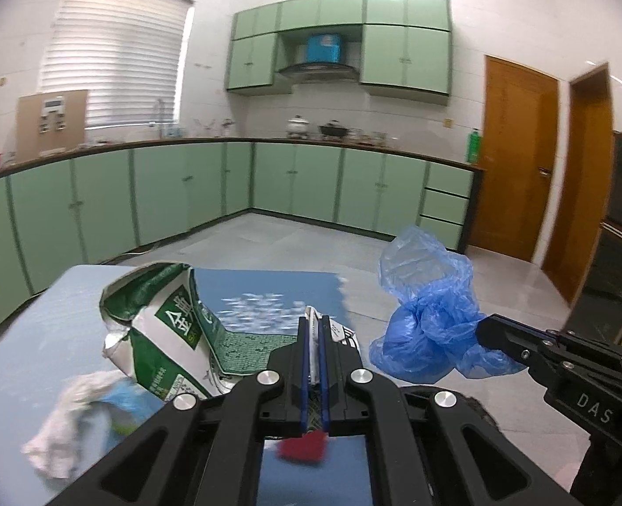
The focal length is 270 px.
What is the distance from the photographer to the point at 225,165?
220.2 cm

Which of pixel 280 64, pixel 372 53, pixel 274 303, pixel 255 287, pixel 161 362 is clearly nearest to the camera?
pixel 161 362

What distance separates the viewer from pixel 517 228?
2.13m

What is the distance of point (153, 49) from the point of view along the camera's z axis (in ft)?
5.03

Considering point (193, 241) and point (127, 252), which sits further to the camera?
point (193, 241)

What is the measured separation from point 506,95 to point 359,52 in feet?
5.08

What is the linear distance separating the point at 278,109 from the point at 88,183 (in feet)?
7.38

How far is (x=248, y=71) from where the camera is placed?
7.586 feet

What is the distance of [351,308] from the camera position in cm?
130.2

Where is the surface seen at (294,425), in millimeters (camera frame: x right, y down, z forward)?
(-5, 48, 64)

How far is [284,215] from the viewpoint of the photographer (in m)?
2.60

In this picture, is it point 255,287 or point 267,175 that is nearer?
point 255,287

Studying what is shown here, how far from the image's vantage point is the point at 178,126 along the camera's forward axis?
6.965 ft

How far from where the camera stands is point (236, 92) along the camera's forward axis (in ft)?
8.49

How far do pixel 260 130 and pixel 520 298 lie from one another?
3112 millimetres

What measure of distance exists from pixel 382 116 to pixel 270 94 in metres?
1.32

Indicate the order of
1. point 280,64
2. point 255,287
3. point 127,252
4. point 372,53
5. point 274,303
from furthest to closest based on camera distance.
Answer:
point 280,64
point 372,53
point 127,252
point 255,287
point 274,303

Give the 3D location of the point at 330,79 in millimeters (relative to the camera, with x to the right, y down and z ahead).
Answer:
(200, -1776, 2347)

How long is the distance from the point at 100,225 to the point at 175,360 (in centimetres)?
171.3

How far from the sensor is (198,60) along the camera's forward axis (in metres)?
2.01

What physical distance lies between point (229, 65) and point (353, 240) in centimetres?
235.4

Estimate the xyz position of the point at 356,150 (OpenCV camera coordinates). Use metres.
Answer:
(0.376, -0.847, 2.094)

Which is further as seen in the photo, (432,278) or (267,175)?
(267,175)
